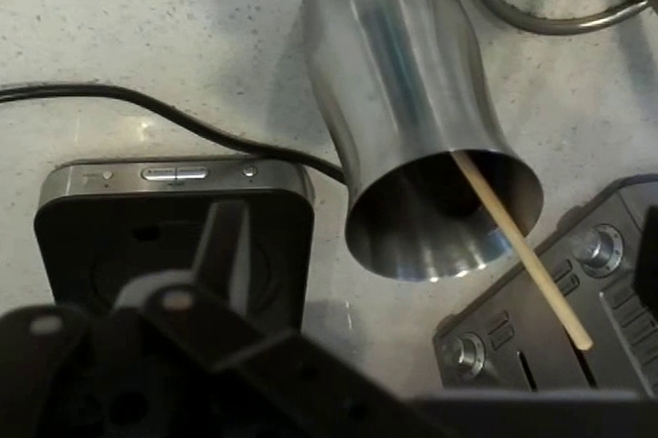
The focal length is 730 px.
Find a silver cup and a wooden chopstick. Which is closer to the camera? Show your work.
Silver cup: pixel (390, 41), depth ≈ 32.3 cm
Wooden chopstick: pixel (566, 316), depth ≈ 28.7 cm
Comparison: 28.7 < 32.3
Closer to the camera: wooden chopstick
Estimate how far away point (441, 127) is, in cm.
27.9
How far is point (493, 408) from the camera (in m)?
0.095
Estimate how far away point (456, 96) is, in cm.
29.6
